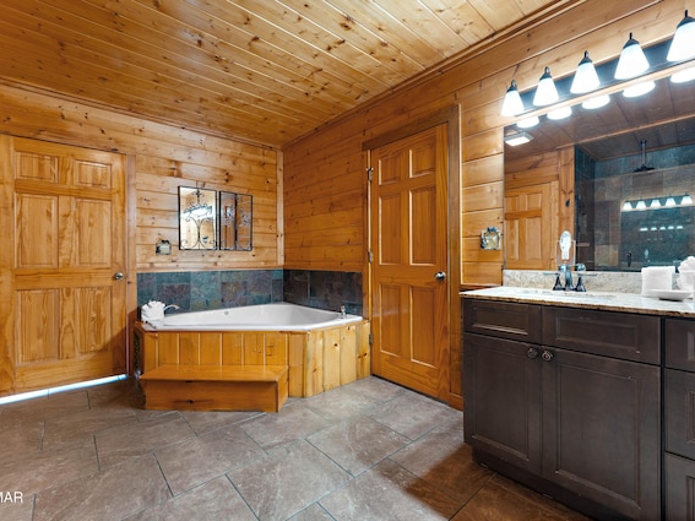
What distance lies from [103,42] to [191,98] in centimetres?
79

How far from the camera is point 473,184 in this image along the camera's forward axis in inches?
89.1

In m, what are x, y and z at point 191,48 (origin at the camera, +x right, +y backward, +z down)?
(-1.03, -2.28, -1.42)

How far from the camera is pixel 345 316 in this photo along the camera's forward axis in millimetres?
3064

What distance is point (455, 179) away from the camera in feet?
7.68

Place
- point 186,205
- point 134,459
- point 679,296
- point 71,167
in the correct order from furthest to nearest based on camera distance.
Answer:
point 186,205 → point 71,167 → point 134,459 → point 679,296

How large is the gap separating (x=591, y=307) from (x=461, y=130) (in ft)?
5.01

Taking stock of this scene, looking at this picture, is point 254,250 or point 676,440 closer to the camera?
point 676,440

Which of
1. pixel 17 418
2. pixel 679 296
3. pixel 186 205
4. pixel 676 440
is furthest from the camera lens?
pixel 186 205

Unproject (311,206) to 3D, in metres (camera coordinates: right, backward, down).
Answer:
(-0.39, -3.77, -0.60)

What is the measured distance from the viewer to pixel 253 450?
1.90 m

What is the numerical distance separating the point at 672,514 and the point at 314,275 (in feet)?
10.1

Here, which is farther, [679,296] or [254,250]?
[254,250]

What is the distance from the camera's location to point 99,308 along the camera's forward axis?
310 cm

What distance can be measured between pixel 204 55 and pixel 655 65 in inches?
104

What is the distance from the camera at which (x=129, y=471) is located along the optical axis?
1745mm

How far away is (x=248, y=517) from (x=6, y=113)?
11.3 ft

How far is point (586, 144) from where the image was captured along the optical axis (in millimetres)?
1806

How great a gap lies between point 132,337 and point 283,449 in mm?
2097

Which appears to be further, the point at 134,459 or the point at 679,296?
the point at 134,459

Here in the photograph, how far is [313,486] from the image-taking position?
160cm

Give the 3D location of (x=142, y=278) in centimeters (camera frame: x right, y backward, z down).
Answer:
(-195, -330, 18)

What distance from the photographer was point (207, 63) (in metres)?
2.46
